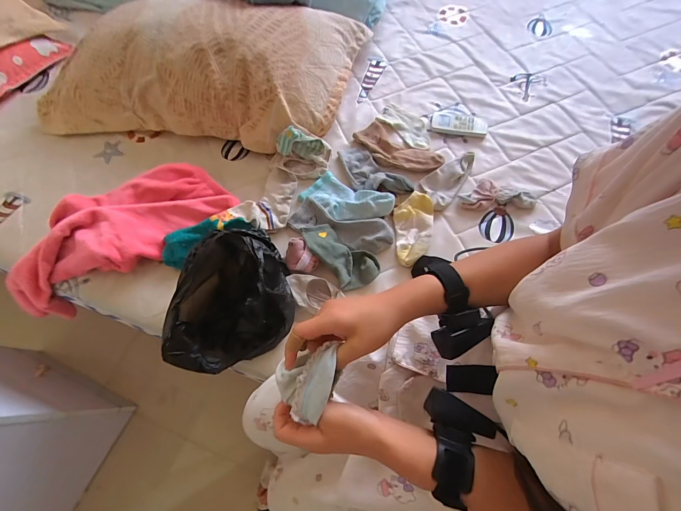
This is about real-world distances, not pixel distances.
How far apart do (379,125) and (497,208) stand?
1.066ft

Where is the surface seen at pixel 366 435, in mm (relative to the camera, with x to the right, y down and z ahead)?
(25, 177, 314)

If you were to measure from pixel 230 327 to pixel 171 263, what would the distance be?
18.3 cm

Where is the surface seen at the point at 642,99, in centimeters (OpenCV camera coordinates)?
(75.9, -39.1, 80.3)

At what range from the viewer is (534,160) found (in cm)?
72.9

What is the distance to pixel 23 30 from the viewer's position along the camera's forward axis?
81.1 centimetres

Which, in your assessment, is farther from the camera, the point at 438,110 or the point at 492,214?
the point at 438,110

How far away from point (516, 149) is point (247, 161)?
62.0 centimetres

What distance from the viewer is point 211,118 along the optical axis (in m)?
0.717

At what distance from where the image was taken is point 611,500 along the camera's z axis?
193mm

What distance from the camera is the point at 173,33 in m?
0.687

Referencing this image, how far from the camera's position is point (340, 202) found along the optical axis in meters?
0.677

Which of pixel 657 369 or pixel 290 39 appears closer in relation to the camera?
pixel 657 369

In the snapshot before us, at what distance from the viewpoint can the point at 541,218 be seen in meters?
0.662

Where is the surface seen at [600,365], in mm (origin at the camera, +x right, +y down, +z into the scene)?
(180, 76, 222)

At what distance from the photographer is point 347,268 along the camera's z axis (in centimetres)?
61.6

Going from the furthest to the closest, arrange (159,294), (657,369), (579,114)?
(579,114), (159,294), (657,369)

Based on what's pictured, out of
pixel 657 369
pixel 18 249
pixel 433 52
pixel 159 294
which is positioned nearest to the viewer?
pixel 657 369

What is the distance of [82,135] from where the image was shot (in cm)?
77.4

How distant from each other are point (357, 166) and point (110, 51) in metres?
0.604

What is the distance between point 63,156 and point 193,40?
0.415 meters

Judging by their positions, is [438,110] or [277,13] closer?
[277,13]

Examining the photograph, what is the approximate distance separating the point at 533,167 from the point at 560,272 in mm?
569
